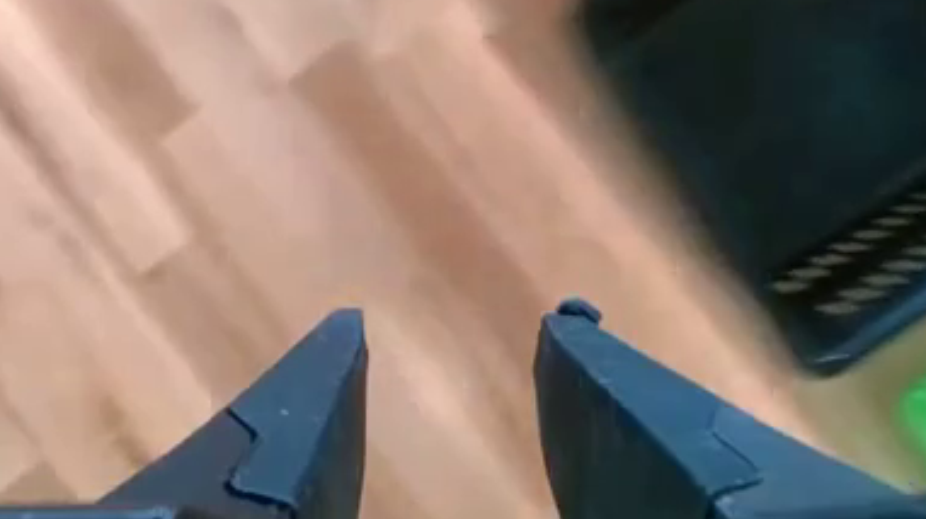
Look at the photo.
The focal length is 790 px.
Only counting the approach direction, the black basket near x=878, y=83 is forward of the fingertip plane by 295 millimetres.
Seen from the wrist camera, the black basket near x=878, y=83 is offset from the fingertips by 242 millimetres to the right.
